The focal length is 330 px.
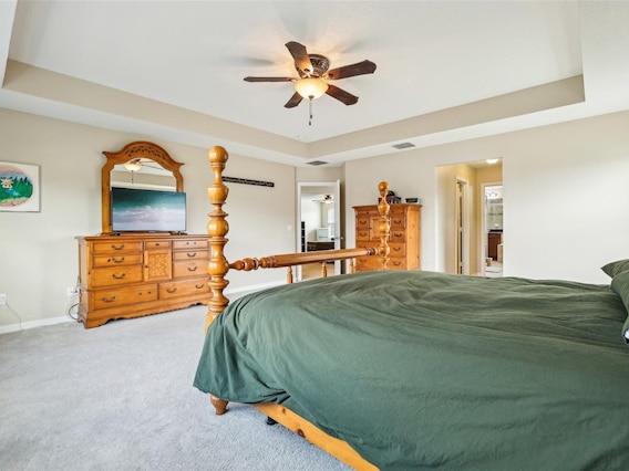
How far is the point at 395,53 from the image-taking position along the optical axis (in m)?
2.97

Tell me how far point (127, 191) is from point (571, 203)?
18.5ft

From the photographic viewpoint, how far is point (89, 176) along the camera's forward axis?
4.17 metres

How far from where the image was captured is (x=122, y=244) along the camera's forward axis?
3.94 meters

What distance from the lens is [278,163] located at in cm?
646

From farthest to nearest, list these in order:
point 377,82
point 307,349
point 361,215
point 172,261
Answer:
point 361,215 → point 172,261 → point 377,82 → point 307,349

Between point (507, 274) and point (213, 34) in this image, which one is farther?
point (507, 274)

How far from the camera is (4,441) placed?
1.72 metres

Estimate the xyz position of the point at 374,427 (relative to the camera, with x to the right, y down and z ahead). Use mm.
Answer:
(206, 653, 1121)

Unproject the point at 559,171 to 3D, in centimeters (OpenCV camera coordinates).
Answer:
(309, -80, 412)

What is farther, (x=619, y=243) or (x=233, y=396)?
(x=619, y=243)

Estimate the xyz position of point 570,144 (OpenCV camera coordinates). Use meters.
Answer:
(3.17, -1.13, 4.04)

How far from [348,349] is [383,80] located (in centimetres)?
314

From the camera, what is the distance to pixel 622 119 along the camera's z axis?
371 centimetres

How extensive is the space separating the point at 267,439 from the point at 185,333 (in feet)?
6.70

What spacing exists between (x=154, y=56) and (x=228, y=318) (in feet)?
8.67

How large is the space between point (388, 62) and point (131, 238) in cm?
346

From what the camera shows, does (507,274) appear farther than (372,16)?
Yes

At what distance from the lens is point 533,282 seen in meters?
2.02

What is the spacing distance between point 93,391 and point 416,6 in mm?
3467

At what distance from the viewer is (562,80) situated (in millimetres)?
3460

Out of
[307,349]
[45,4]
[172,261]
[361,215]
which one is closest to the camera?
[307,349]

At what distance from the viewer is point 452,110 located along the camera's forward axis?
14.0ft
